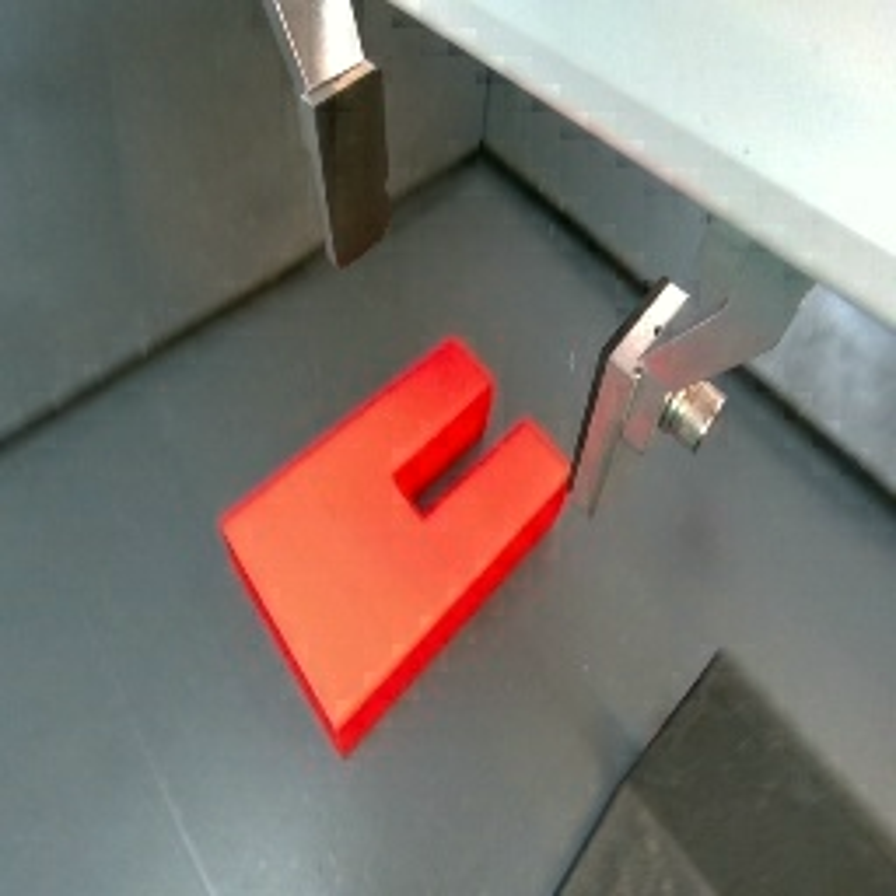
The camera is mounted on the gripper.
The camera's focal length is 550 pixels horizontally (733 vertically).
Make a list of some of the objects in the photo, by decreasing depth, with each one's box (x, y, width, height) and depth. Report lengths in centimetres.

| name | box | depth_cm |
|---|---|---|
| red U-shaped block | [224, 340, 343, 412] | 16.4 |
| dark gray block | [560, 658, 336, 238] | 14.8 |

